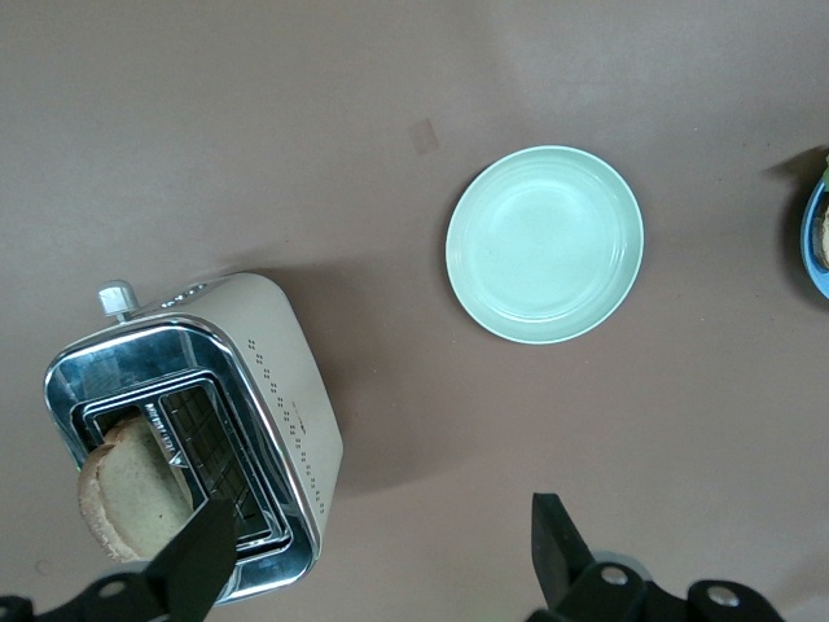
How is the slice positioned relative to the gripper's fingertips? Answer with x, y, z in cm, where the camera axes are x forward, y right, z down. (19.5, -20.0, 6.0)
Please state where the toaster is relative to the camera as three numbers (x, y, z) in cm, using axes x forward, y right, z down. (40.1, -17.0, 10.0)
